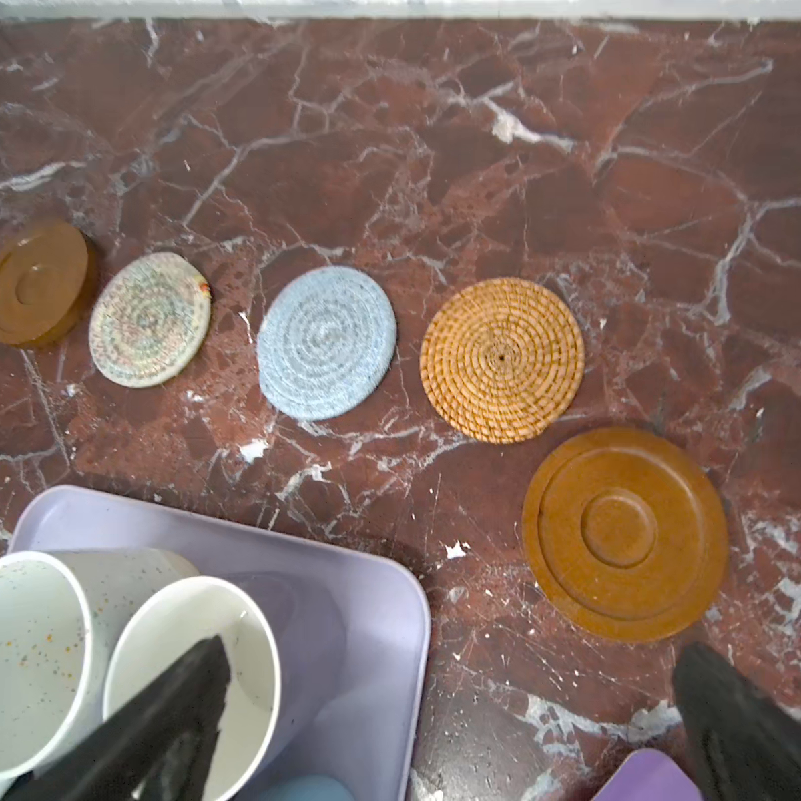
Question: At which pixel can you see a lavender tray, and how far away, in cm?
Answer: (361, 589), 28 cm

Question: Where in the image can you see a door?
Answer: No door in view, so I can't say.

